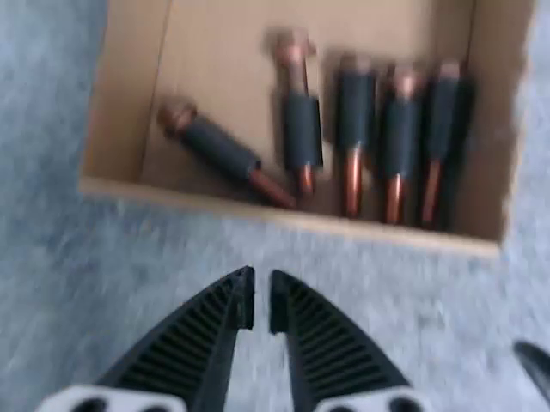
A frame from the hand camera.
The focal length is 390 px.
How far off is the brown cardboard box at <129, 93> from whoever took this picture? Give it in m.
Around 0.177 metres.
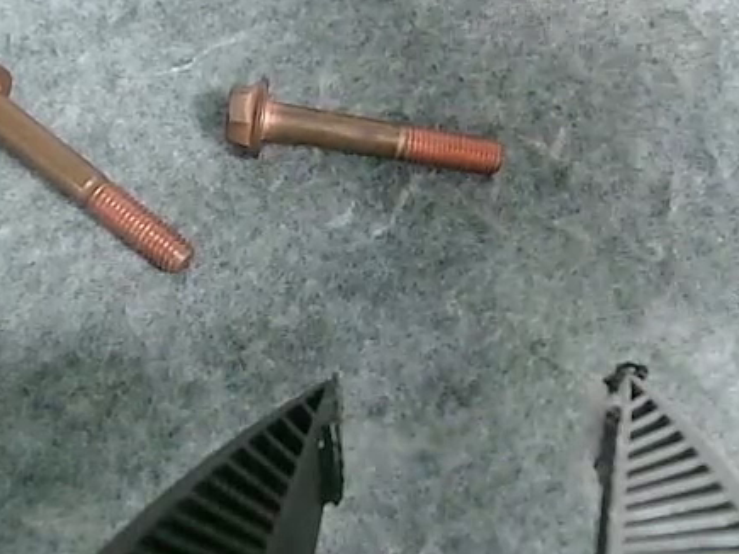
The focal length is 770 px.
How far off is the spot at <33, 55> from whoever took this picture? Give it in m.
Around 0.215 metres.
